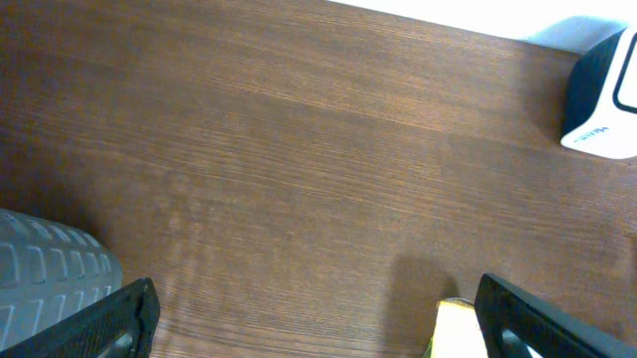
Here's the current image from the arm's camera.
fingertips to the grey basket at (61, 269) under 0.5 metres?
yes
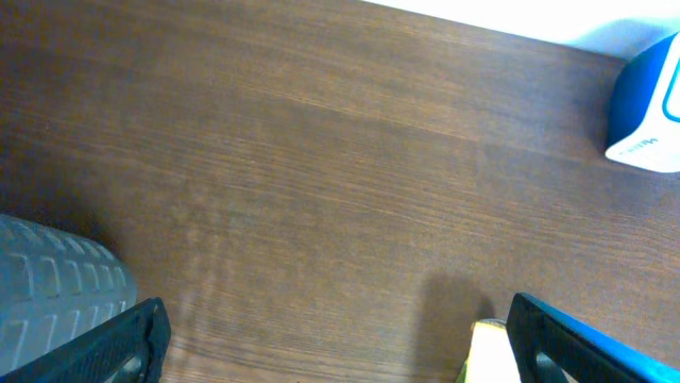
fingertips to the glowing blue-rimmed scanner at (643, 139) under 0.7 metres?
yes
